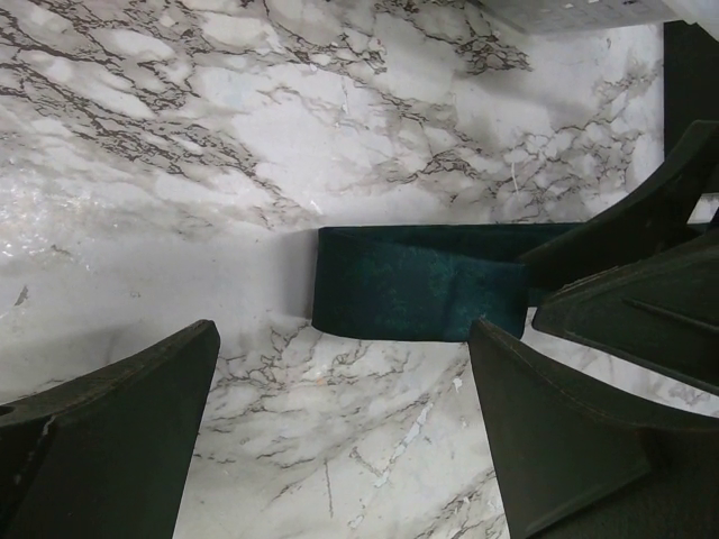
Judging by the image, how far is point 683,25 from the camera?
1.236 ft

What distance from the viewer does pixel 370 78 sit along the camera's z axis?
222mm

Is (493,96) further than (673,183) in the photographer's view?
Yes

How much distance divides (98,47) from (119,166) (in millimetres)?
43

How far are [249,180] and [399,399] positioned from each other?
0.139m

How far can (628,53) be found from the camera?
0.357 m

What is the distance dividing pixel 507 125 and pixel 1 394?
28.7 cm

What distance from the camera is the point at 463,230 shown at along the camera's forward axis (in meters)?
0.249

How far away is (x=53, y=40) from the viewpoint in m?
0.151

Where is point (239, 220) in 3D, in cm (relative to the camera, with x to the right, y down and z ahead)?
(-5.3, -2.3, 18.9)

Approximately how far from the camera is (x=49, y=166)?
152 mm

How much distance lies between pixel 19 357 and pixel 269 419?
0.323ft

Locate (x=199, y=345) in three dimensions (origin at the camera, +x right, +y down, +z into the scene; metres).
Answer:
(-0.049, 0.021, 0.132)

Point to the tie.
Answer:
(416, 298)

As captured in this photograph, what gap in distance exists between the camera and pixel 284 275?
7.95 inches

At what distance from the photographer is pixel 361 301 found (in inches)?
7.10

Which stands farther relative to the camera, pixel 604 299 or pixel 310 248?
pixel 310 248

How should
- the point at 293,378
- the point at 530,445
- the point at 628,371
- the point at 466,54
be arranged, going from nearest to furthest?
the point at 530,445 → the point at 293,378 → the point at 466,54 → the point at 628,371
